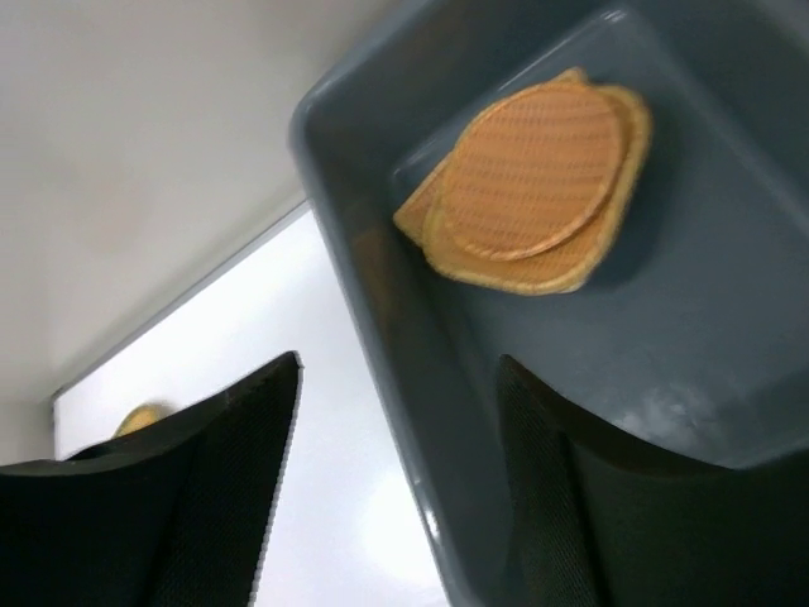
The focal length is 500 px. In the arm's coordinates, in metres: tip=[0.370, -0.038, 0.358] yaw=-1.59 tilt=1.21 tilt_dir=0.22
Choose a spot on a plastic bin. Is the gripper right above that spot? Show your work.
Plastic bin: at (680, 347)
Going straight down, the gripper lands at: (612, 412)
Offset right in the image ≈ 0.059 m
Offset up in the image ≈ 0.052 m
Image right, in the arm's axes = (cos(yaw), sin(yaw)) = (cos(-1.59), sin(-1.59)) = (-0.019, -1.000)
Image up, in the arm's axes = (-sin(yaw), cos(yaw)) = (1.000, -0.019)
Move = offset right × image right + offset up × image up = 0.059 × (-0.019, -1.000) + 0.052 × (1.000, -0.019) = (0.051, -0.060) m
Target = tip + move = (0.370, -0.038) + (0.051, -0.060) = (0.421, -0.098) m
Length of the move = √(0.051² + (-0.060)²) = 0.079 m
Lined up (within 0.02 m)? 0.079 ≥ 0.02, so no
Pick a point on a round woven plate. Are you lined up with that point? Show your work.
Round woven plate: at (535, 163)
Going straight down, the gripper lands at: (612, 412)
Offset right in the image ≈ -0.036 m
Offset up in the image ≈ 0.221 m
Image right, in the arm's axes = (cos(yaw), sin(yaw)) = (cos(-1.59), sin(-1.59)) = (-0.019, -1.000)
Image up, in the arm's axes = (-sin(yaw), cos(yaw)) = (1.000, -0.019)
Move = offset right × image right + offset up × image up = -0.036 × (-0.019, -1.000) + 0.221 × (1.000, -0.019) = (0.222, 0.032) m
Target = tip + move = (0.370, -0.038) + (0.222, 0.032) = (0.592, -0.006) m
Length of the move = √(0.222² + 0.032²) = 0.224 m
Lined up (within 0.02 m)? 0.224 ≥ 0.02, so no
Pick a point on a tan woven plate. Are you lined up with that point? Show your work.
Tan woven plate: at (558, 271)
Going straight down, the gripper lands at: (612, 412)
Offset right in the image ≈ -0.019 m
Offset up in the image ≈ 0.111 m
Image right, in the arm's axes = (cos(yaw), sin(yaw)) = (cos(-1.59), sin(-1.59)) = (-0.019, -1.000)
Image up, in the arm's axes = (-sin(yaw), cos(yaw)) = (1.000, -0.019)
Move = offset right × image right + offset up × image up = -0.019 × (-0.019, -1.000) + 0.111 × (1.000, -0.019) = (0.111, 0.017) m
Target = tip + move = (0.370, -0.038) + (0.111, 0.017) = (0.481, -0.021) m
Length of the move = √(0.111² + 0.017²) = 0.112 m
Lined up (within 0.02 m)? 0.112 ≥ 0.02, so no
